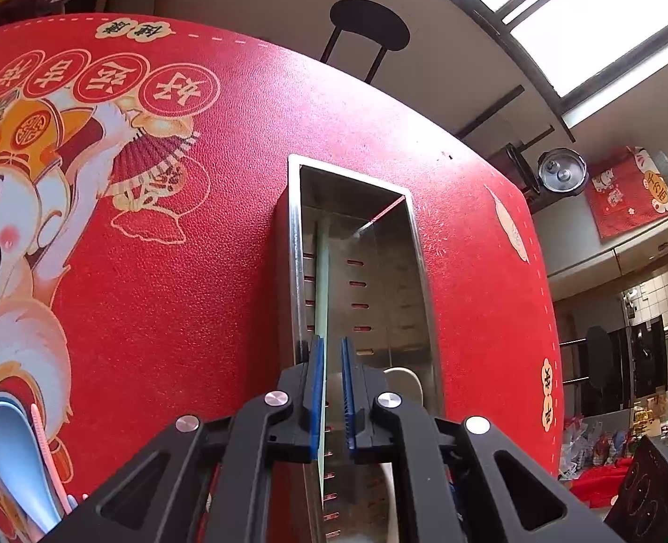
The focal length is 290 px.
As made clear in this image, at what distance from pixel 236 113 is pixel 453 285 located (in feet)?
0.812

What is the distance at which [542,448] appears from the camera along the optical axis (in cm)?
27.6

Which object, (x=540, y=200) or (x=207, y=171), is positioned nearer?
(x=207, y=171)

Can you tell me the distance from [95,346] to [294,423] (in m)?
0.116

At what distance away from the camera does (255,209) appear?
0.182 meters

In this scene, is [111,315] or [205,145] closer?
[111,315]

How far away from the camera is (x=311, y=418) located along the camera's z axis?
0.075 meters

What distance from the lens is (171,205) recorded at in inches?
6.04

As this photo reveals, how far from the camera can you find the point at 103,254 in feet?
0.404

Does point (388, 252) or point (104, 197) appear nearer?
point (104, 197)

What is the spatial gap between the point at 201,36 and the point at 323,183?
0.804 feet

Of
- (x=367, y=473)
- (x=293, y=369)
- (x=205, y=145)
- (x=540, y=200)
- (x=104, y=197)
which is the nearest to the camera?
(x=293, y=369)

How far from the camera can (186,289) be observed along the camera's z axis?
0.144 m

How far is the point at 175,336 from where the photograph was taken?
13.3cm

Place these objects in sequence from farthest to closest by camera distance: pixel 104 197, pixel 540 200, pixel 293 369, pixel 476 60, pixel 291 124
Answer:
pixel 540 200 > pixel 476 60 > pixel 291 124 > pixel 104 197 > pixel 293 369

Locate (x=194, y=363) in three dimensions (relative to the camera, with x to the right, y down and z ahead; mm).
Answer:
(-73, 48, 133)

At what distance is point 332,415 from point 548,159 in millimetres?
1508

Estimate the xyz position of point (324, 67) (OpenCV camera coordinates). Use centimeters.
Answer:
(-1.1, -24.7, 28.8)

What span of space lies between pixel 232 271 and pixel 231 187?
5.9cm

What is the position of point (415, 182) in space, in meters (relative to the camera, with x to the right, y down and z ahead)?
(0.086, -0.093, 0.286)

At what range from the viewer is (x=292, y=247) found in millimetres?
140

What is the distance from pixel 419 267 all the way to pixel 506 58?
1180mm

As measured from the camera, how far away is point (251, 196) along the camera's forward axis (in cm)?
18.4
